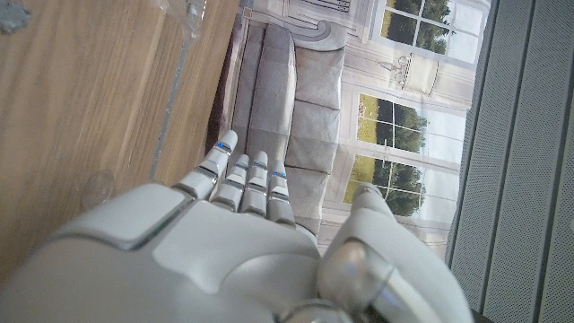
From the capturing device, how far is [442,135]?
69.2 cm

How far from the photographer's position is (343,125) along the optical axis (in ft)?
2.041

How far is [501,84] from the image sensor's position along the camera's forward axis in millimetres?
1324

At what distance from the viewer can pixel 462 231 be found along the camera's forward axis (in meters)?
1.379

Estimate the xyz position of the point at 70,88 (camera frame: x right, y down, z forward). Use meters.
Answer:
(-0.173, -0.058, 0.157)

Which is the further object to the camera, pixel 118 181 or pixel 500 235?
pixel 500 235

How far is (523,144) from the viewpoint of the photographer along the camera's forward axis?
114.0 cm

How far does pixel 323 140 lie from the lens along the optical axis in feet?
1.987

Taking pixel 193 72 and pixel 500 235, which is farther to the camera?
pixel 500 235

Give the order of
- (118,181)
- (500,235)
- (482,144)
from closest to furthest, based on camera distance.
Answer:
(118,181) < (500,235) < (482,144)

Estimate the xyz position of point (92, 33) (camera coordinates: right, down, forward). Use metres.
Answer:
(-0.162, -0.102, 0.164)

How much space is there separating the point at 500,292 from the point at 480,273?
128mm

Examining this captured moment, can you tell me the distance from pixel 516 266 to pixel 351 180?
1178 mm

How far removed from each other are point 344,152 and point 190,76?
446 millimetres

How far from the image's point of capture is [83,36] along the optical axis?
157 mm

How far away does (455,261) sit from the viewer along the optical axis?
4.581 ft

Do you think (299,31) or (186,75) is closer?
(186,75)

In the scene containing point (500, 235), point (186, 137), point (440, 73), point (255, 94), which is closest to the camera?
point (186, 137)

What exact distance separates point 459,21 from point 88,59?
101.0 cm

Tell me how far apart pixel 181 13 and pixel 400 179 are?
673 millimetres

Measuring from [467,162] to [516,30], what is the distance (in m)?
0.833

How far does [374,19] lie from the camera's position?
25.98 inches

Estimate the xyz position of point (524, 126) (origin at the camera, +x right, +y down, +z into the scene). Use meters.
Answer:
(1.359, -0.228, 1.158)
